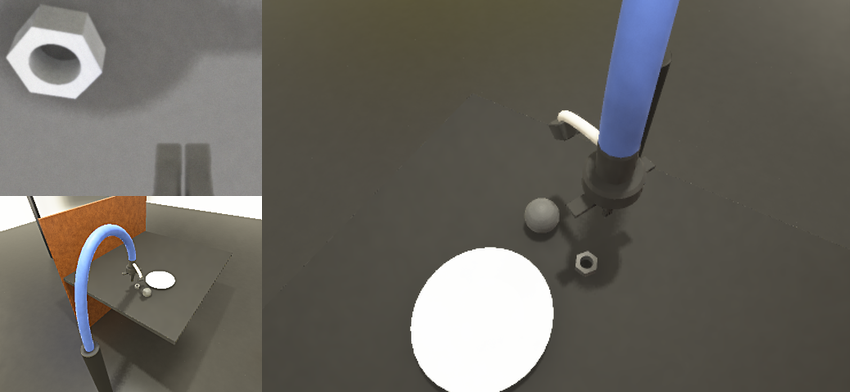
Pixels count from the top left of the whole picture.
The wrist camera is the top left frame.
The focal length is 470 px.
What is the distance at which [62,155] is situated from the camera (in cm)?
25.2

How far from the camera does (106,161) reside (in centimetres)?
25.4

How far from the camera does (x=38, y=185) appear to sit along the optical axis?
0.270 meters

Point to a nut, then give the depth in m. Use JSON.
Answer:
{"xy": [49, 68], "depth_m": 0.205}

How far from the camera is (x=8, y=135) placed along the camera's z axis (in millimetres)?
244

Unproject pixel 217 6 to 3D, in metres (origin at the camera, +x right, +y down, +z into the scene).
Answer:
(0.035, -0.037, 0.189)

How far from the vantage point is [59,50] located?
20.8cm

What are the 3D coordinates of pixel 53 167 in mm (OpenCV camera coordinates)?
(-41, 37, 259)

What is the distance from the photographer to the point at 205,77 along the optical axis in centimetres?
21.3

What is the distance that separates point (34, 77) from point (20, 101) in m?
0.036

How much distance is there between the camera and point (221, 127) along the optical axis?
0.765 feet

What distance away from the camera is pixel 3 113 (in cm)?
23.4
